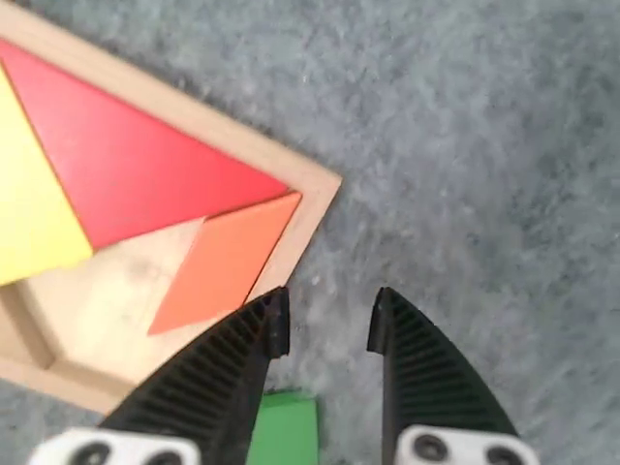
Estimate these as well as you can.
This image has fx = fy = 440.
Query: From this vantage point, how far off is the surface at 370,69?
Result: It's roughly 15 cm from the lens.
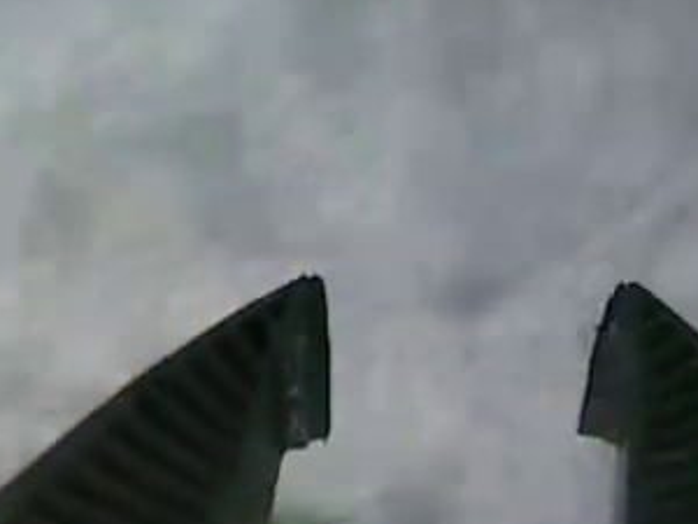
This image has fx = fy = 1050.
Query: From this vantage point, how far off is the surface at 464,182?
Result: It's roughly 16 cm from the lens.
